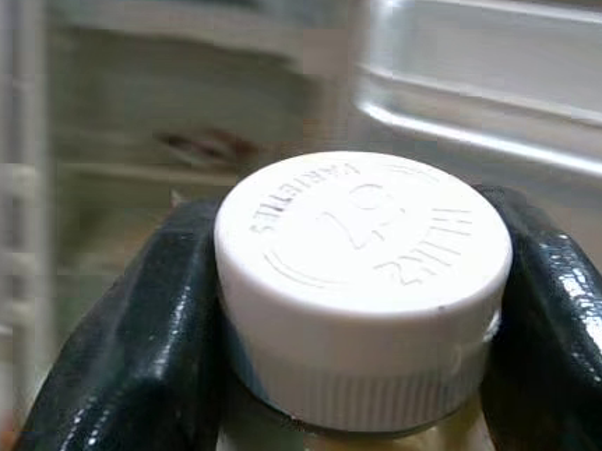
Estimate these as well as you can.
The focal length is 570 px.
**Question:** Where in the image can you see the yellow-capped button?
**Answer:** Yellow-capped button not found.

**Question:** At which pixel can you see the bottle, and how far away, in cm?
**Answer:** (362, 285), 6 cm

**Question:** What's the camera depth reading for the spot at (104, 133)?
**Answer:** About 83 cm.

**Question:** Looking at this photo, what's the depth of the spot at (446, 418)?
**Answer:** About 7 cm.

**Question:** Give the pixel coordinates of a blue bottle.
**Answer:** Not in this picture.

